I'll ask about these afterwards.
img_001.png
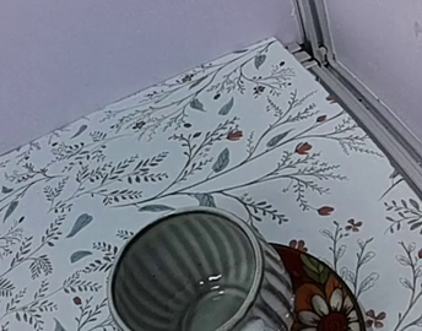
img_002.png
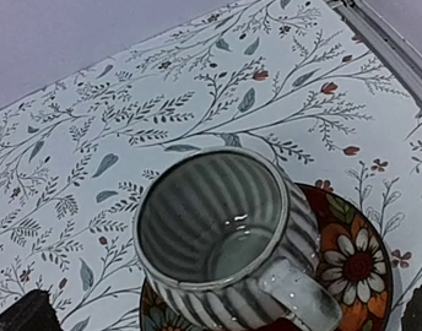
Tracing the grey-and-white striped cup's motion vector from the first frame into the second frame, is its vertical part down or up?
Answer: Up.
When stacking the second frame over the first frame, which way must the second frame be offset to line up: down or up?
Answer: Down.
